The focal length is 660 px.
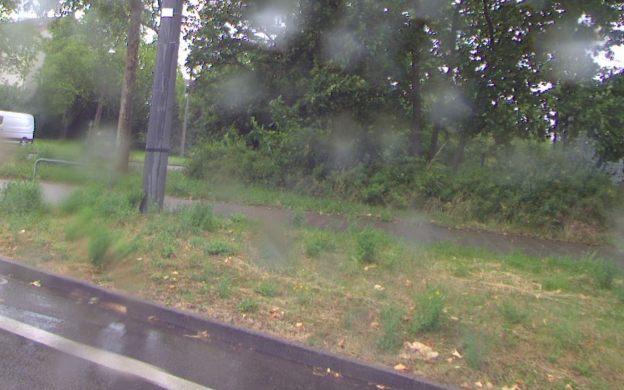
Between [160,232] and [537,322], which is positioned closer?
[537,322]

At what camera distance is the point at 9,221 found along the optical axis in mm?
8194

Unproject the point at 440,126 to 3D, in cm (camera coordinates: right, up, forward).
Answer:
(367, 198, 2063)

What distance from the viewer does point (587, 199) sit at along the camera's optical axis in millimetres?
14684

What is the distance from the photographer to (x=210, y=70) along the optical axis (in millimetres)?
35168

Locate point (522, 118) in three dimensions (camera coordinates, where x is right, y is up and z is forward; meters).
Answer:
(4.66, 1.71, 16.20)

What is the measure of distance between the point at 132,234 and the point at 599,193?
10078 millimetres

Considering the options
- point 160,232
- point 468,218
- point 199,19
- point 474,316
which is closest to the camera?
point 474,316

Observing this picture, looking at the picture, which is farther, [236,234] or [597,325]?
[236,234]

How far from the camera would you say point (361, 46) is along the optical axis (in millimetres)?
17163

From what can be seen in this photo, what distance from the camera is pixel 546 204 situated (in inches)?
571

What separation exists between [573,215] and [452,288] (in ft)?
25.6

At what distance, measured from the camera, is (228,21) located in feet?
108

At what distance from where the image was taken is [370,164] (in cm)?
1803

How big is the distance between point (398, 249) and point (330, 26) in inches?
443

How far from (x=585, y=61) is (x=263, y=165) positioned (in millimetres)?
8808

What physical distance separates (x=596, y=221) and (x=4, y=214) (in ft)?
37.0

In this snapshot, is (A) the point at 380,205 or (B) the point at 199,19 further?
(B) the point at 199,19

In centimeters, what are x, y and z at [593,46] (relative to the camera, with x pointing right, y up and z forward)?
(673, 355, 1772)

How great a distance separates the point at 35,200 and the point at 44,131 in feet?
223

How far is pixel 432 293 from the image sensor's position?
22.1 feet

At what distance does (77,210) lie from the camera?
948cm

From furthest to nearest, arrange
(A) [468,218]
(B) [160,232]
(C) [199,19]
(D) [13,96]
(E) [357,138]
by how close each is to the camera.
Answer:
(D) [13,96] → (C) [199,19] → (E) [357,138] → (A) [468,218] → (B) [160,232]
